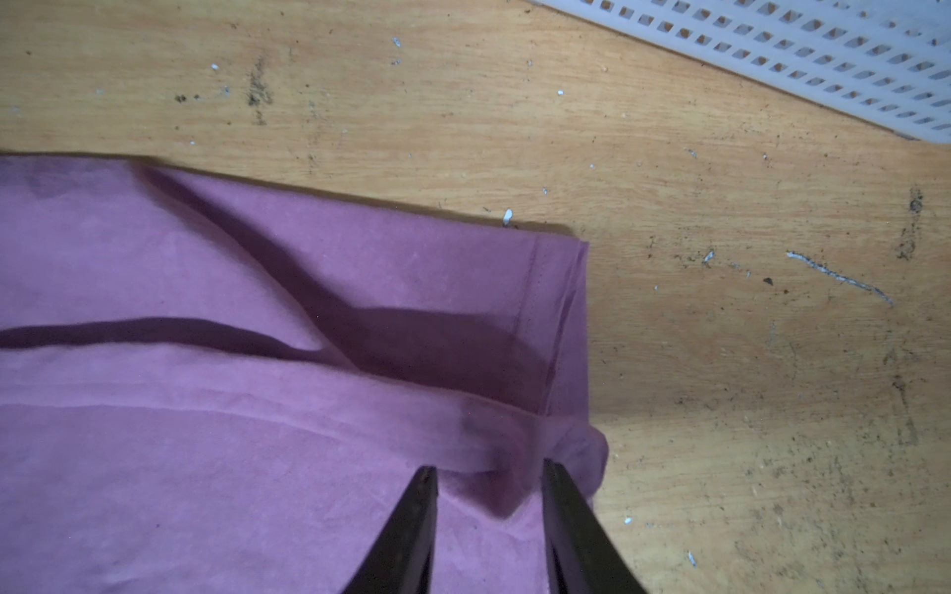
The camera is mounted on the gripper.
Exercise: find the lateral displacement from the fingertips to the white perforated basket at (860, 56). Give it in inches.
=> right: 6.8 in
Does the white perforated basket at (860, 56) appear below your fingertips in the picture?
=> no
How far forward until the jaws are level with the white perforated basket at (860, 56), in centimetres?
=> 12.0 cm
